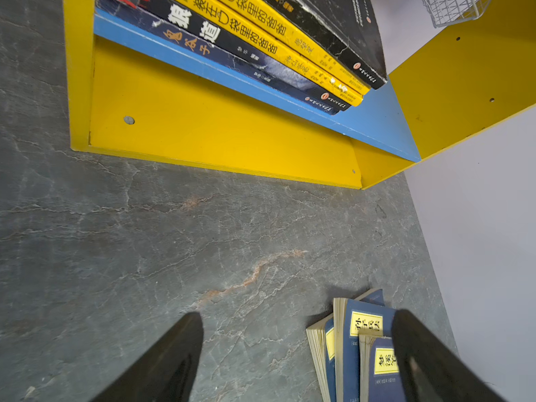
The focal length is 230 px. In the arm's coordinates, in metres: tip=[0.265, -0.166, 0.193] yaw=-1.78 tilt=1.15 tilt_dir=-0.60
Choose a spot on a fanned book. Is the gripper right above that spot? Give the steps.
Fanned book: pixel (321, 330)
Going straight down, the gripper lands at: (163, 337)
Error right in the image: about 0.184 m
Error up in the image: about 0.007 m
Image right, in the arm's axes = (cos(yaw), sin(yaw)) = (cos(-1.78), sin(-1.78)) = (-0.208, -0.978)
Image up, in the arm's axes = (-sin(yaw), cos(yaw)) = (0.978, -0.208)
Move = error right * image right + error up * image up = 0.184 * (-0.208, -0.978) + 0.007 * (0.978, -0.208) = (-0.031, -0.181) m
Goal = tip + move = (0.265, -0.166) + (-0.031, -0.181) = (0.234, -0.347) m
Length of the move = sqrt((-0.031)^2 + (-0.181)^2) = 0.184 m
Lined up (within 0.02 m)? 0.184 >= 0.02, so no
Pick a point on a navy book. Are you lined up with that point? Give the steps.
Navy book: pixel (360, 317)
Going straight down, the gripper lands at: (163, 337)
Error right in the image: about 0.259 m
Error up in the image: about 0.023 m
Image right, in the arm's axes = (cos(yaw), sin(yaw)) = (cos(-1.78), sin(-1.78)) = (-0.208, -0.978)
Image up, in the arm's axes = (-sin(yaw), cos(yaw)) = (0.978, -0.208)
Move = error right * image right + error up * image up = 0.259 * (-0.208, -0.978) + 0.023 * (0.978, -0.208) = (-0.031, -0.258) m
Goal = tip + move = (0.265, -0.166) + (-0.031, -0.258) = (0.234, -0.424) m
Length of the move = sqrt((-0.031)^2 + (-0.258)^2) = 0.260 m
Lined up (within 0.02 m)? 0.260 >= 0.02, so no
